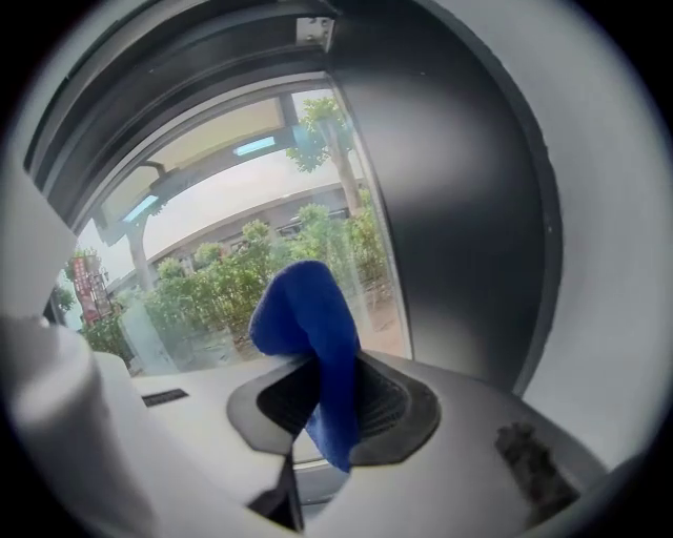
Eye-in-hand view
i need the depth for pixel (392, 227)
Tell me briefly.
Pixel (392, 227) sits 13.0 centimetres from the camera.
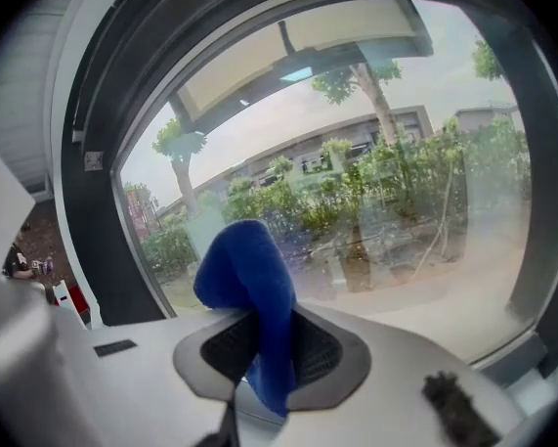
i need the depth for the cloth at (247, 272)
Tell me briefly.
The cloth at (247, 272) sits 9.1 centimetres from the camera.
